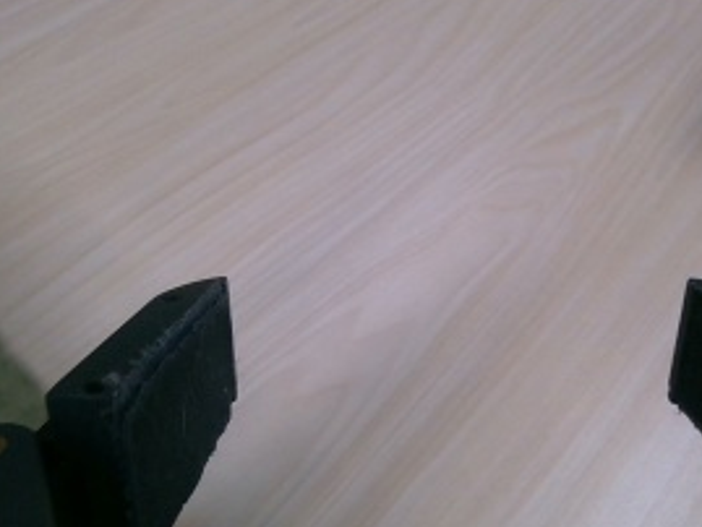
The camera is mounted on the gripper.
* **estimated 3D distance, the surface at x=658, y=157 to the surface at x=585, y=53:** 9.2 centimeters.
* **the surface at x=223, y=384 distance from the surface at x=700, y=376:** 7.6 centimeters.
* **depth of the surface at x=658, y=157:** 32.2 centimeters.
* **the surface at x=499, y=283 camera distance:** 27.6 centimeters.
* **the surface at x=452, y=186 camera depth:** 30.4 centimeters.
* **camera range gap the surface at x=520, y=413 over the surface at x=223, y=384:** 15.3 centimeters.
